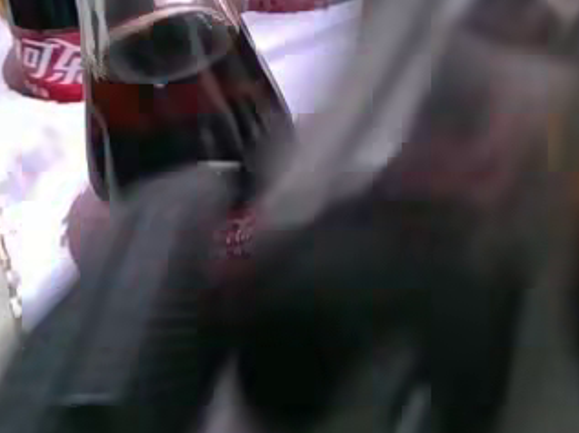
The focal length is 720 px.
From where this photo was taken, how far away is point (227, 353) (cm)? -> ~8.2 cm
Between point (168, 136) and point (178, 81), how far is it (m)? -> ~0.013 m
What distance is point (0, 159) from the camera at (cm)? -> ~21.6 cm
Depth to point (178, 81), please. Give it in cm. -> ~14.9 cm
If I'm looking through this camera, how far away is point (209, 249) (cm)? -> ~8.0 cm
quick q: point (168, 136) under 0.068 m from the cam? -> no
